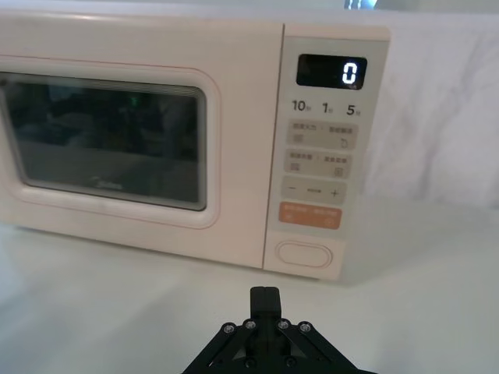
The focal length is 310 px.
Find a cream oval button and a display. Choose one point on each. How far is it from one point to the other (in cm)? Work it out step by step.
Cream oval button: pixel (291, 252), depth ≈ 31.5 cm
Display: pixel (320, 70), depth ≈ 23.9 cm
Difference across the image ≈ 15.9 cm
Depth difference = 31.5 - 23.9 = 7.6 cm
Distance = √(difference across the image² + depth difference²) = √(15.9² + 7.6²) = 17.6 cm
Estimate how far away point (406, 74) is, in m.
0.53
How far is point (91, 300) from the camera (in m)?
0.30
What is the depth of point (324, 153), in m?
0.27
